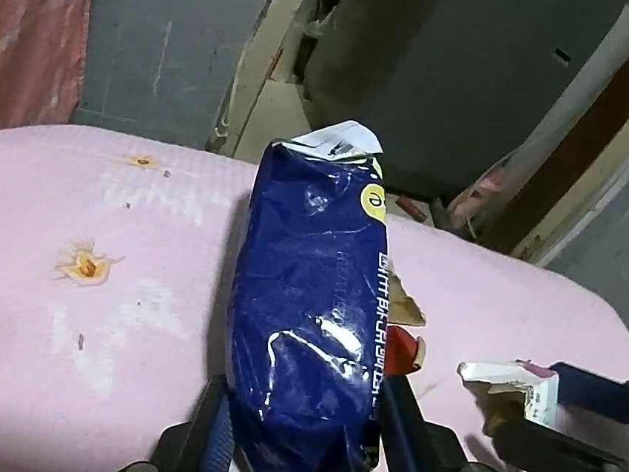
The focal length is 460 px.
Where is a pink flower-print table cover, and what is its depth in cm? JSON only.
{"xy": [24, 319], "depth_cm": 11.0}
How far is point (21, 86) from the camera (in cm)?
27.6
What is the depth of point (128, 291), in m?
0.130
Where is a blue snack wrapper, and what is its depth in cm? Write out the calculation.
Pixel: (308, 309)
Edge pixels: (229, 324), (385, 335)
Span in pixels = √((385 - 229)² + (335 - 324)²) = 156 px
Physical span ≈ 4.2 cm
Distance from the camera = focal length × physical span / span in pixels = 460 × 4.2 / 156 = 12.4 cm
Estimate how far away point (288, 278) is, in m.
0.122
